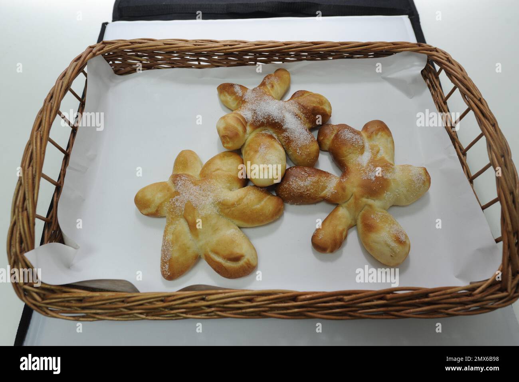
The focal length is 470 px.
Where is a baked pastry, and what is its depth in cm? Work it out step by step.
Pixel: (358, 190)
Edge pixels: (321, 128), (402, 261)
Size in pixels = √((402 − 321)² + (261 − 128)²) = 156 px
True size ≈ 14.0 cm
Distance from the camera = focal length × true size ÷ size in pixels = 470 × 14.0 ÷ 156 = 42.2 cm
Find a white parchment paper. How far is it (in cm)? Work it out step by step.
Pixel: (287, 239)
Edge pixels: (66, 177), (469, 187)
Size in pixels = √((469 − 66)² + (187 − 177)²) = 403 px
True size ≈ 38.9 cm
Distance from the camera = focal length × true size ÷ size in pixels = 470 × 38.9 ÷ 403 = 45.4 cm
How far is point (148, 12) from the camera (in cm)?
61.5
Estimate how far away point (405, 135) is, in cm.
48.6
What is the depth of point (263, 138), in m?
0.44
